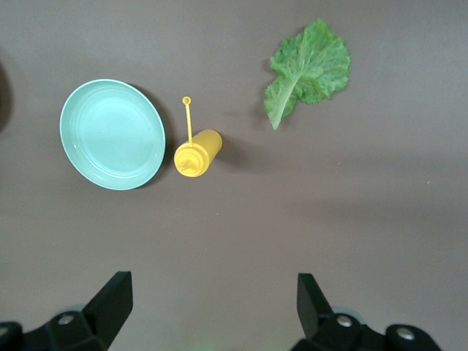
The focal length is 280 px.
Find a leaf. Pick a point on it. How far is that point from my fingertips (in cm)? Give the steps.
Where the fingertips would meet: pixel (217, 279), depth ≈ 16.4 cm
Leaf: pixel (311, 61), depth ≈ 43.7 cm
Ahead = object depth − fingertip depth = 43.7 − 16.4 = 27.3 cm
Right of the fingertips ≈ 12.8 cm
Down from the fingertips ≈ -23.8 cm
Total distance = √(ahead² + right² + down²) = √(27.3² + 12.8² + (-23.8)²) = 38.4 cm
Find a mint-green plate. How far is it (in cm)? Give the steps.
Pixel: (112, 137)
Edges: (71, 93), (153, 175)
Apparent span = √((153 − 71)² + (175 − 93)²) = 116 px
Actual span ≈ 19.9 cm
Depth = focal length × actual span / apparent span = 280 × 19.9 / 116 = 48.0 cm
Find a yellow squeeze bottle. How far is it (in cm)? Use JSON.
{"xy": [194, 156], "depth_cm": 36.5}
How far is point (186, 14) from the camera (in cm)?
45.4
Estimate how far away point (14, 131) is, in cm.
55.1
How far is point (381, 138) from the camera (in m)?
0.47
